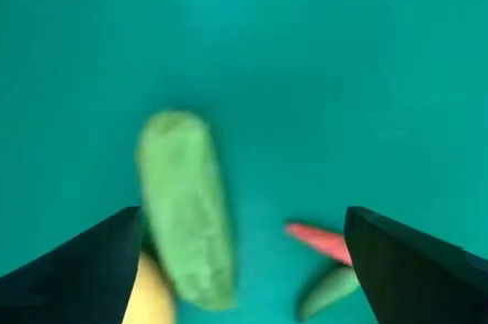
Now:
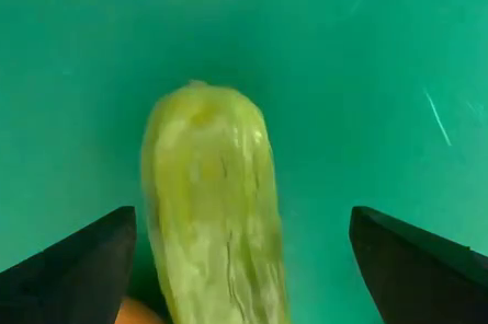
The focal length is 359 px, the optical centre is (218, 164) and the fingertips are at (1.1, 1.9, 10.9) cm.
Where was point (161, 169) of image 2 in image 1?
[147, 157]
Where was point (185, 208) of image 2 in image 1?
[160, 178]
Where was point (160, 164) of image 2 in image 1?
[146, 154]
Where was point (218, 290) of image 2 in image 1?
[181, 226]
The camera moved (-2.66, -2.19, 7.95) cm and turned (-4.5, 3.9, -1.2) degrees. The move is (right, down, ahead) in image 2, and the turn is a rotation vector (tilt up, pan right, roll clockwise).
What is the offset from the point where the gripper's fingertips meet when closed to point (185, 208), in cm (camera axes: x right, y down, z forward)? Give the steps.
In image 1: (160, 178)
Lens distortion: small
With the camera's turn undone = (160, 178) rotated by (4.5, -3.9, 1.2) degrees = (135, 148)
Shift in y = 148 - 208 = -60 px
Pixels from centre = 148 - 164 = -16 px
Depth = (focal length * move down - pixels from centre * move ahead) / shift = (359 * (-2.19) - (-16) * 7.95) / (-60) = (-786.21 - (-127.2)) / (-60) = -659.01 / (-60) = 11.0 cm
Right of the camera = (x - centre x) * depth / focal length = (185 - 218) * 11.0 / 359 = -1.0 cm
Down from the camera = (y - centre y) * depth / focal length = (208 - 164) * 11.0 / 359 = 1.3 cm
From the fingertips = (right, down, depth) - fingertips = (-1.0, 1.3, 11.0) - (1.1, 1.9, 10.9) = (-2.1, -0.6, 0.1) cm
If I closed now, would that point be between the fingertips? maybe
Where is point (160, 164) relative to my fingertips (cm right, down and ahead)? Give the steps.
In image 1: (146, 154)
Lens distortion: small
With the camera's turn undone = (146, 154) rotated by (4.5, -3.9, 1.2) degrees = (120, 123)
Shift in y = 123 - 164 = -41 px
Pixels from centre = 123 - 164 = -41 px
Depth = (focal length * move down - pixels from centre * move ahead) / shift = (359 * (-2.19) - (-41) * 7.95) / (-41) = (-786.21 - (-325.95)) / (-41) = -460.26 / (-41) = 11.2 cm
Right of the camera = (x - centre x) * depth / focal length = (160 - 218) * 11.2 / 359 = -1.8 cm
Down from the camera = (y - centre y) * depth / focal length = (164 - 164) * 11.2 / 359 = 0.0 cm
From the fingertips = (right, down, depth) - fingertips = (-1.8, 0.0, 11.2) - (1.1, 1.9, 10.9) = (-2.9, -1.9, 0.3) cm
If I closed now, would that point be between the fingertips? maybe
